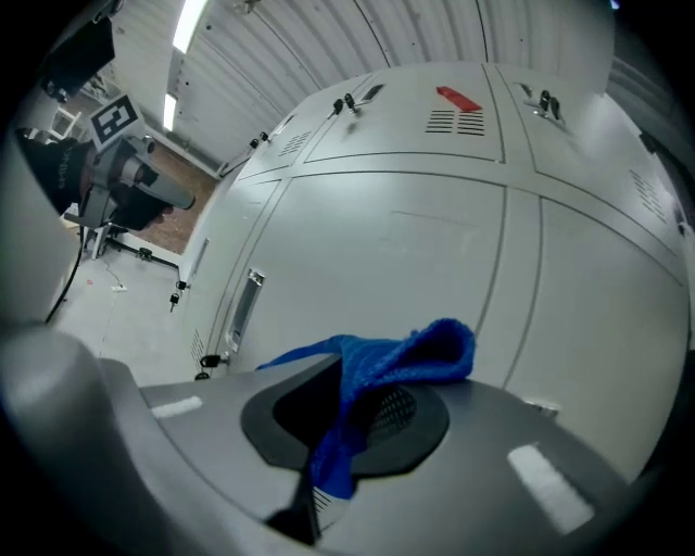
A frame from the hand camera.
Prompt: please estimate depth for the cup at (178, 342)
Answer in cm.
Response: cup not visible

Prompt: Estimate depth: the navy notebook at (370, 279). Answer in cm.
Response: not in view

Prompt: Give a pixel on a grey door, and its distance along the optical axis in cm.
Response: (433, 261), 11.0 centimeters

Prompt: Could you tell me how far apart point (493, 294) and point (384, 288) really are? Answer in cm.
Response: 7.6 centimeters

